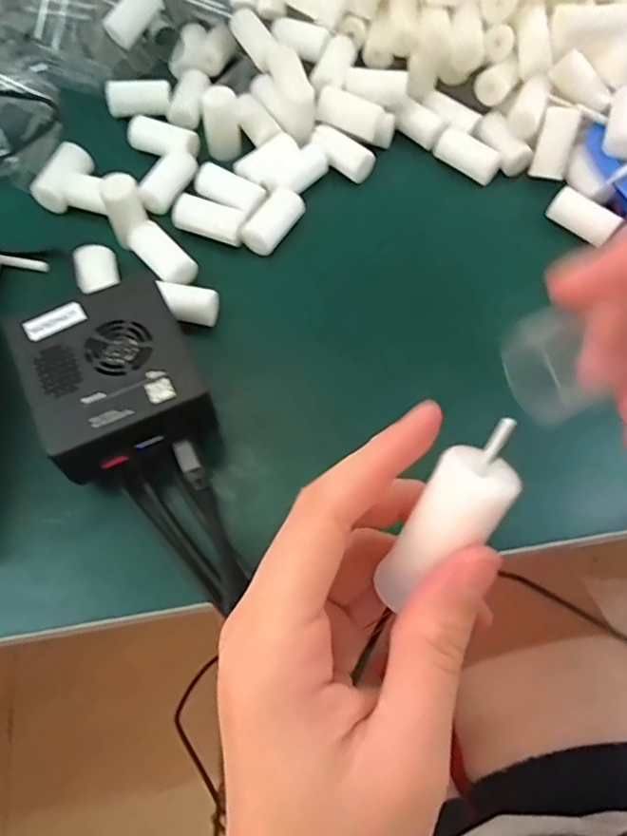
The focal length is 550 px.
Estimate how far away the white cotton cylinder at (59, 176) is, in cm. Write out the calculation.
Endpoints: (82, 148), (41, 206)
Actual size ≈ 4.5 cm
Apparent size = √((82 - 41)² + (206 - 148)²) = 71 px
Depth = focal length · actual size / apparent size = 550 · 4.5 / 71 = 34.9 cm
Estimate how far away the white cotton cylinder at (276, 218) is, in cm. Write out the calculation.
Endpoints: (295, 193), (249, 249)
Actual size ≈ 4.5 cm
Apparent size = √((295 - 249)² + (249 - 193)²) = 72 px
Depth = focal length · actual size / apparent size = 550 · 4.5 / 72 = 34.4 cm
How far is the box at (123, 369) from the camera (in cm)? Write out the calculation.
Endpoints: (82, 296), (141, 450)
Actual size ≈ 8.0 cm
Apparent size = √((141 - 82)² + (450 - 296)²) = 165 px
Depth = focal length · actual size / apparent size = 550 · 8.0 / 165 = 26.7 cm
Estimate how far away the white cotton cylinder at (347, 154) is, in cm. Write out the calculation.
Endpoints: (313, 134), (370, 173)
Actual size ≈ 4.5 cm
Apparent size = √((370 - 313)² + (173 - 134)²) = 69 px
Depth = focal length · actual size / apparent size = 550 · 4.5 / 69 = 35.9 cm
